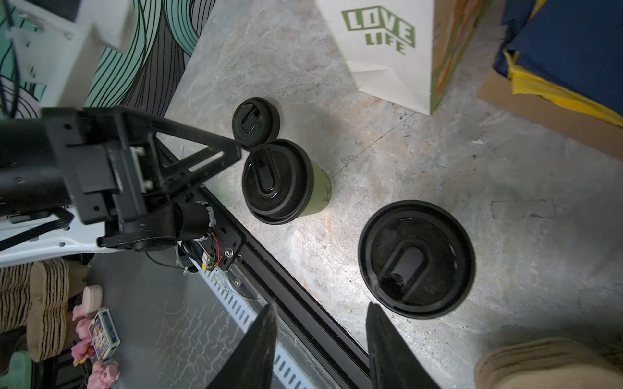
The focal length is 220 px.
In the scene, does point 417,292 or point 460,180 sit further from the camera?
point 460,180

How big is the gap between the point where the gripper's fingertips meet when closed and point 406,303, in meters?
0.10

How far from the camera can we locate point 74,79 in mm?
135

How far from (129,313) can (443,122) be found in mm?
715

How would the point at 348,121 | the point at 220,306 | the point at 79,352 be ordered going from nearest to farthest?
the point at 348,121 < the point at 220,306 < the point at 79,352

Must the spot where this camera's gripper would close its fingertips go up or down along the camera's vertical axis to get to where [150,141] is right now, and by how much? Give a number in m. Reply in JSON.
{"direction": "up", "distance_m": 0.081}

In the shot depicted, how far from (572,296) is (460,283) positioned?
16.6cm

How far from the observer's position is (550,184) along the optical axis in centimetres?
23.2

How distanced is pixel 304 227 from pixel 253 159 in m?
0.14

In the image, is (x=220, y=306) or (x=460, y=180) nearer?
(x=460, y=180)

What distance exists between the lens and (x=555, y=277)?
22.3cm

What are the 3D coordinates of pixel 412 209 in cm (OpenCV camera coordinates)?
(7.5, 1.3, 17.9)

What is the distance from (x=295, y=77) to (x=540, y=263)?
0.40 metres

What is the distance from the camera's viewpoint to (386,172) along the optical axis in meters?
0.30

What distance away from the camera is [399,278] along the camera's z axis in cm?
17.0

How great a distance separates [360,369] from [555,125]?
1.134ft

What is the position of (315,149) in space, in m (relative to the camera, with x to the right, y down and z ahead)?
(-0.007, -0.062, 0.347)

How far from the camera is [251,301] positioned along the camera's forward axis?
36.5cm

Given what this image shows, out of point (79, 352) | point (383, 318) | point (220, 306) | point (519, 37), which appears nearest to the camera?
point (383, 318)

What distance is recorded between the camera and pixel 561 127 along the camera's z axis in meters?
0.22

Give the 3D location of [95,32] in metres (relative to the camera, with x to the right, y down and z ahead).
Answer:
(-0.140, -0.092, 0.136)

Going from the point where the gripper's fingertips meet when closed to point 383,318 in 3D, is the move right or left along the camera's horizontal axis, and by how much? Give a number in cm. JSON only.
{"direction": "right", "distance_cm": 2.5}

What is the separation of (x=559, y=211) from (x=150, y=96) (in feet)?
2.46

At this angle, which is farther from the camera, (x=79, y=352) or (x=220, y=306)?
(x=79, y=352)

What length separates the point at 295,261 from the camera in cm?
34.4

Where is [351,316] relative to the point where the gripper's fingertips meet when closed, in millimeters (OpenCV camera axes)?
(44, 111, 207)

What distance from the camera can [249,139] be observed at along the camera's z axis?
1.210ft
